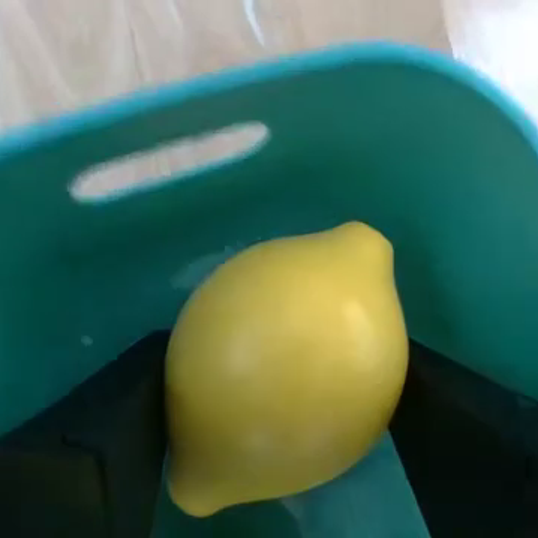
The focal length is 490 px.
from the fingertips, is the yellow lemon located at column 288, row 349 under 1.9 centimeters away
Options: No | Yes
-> No
